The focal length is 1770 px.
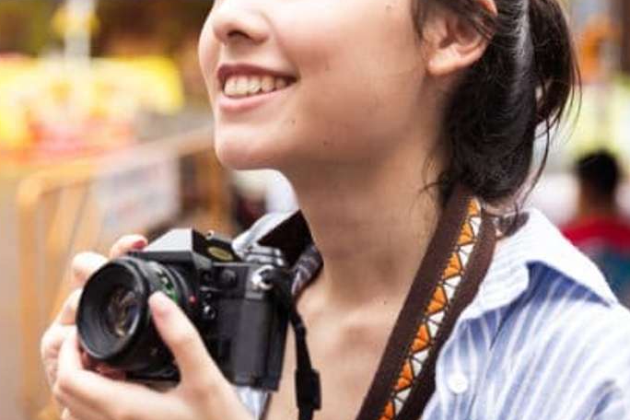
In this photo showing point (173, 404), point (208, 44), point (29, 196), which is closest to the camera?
point (173, 404)

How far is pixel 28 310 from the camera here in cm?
745

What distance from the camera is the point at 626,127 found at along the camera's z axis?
61.5 feet

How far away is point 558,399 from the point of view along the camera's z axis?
1552 millimetres

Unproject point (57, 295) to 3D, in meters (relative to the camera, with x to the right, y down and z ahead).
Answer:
(-1.02, 0.34, 7.01)

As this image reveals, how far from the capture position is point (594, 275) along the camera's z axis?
165cm

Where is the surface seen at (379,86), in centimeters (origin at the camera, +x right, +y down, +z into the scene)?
(6, -12, 166)

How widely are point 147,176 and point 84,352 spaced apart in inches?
229

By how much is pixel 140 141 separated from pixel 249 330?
33.9ft

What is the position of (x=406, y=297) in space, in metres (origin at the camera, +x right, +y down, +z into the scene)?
(0.09, 0.08, 1.68)

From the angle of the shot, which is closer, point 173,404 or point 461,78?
point 173,404

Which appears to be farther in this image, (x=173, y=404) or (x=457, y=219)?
(x=457, y=219)

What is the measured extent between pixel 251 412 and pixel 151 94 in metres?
21.2

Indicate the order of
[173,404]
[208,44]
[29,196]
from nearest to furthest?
[173,404]
[208,44]
[29,196]

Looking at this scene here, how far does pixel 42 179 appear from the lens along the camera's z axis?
275 inches

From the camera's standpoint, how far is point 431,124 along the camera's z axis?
1.75m

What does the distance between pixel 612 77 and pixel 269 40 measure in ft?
35.6

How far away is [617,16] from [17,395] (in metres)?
3.49

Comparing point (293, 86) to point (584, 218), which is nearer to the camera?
point (293, 86)

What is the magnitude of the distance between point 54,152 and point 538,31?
2112 centimetres

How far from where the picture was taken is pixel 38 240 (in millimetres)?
7224

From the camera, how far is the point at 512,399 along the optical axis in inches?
61.9

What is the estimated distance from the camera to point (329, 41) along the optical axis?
1615 mm
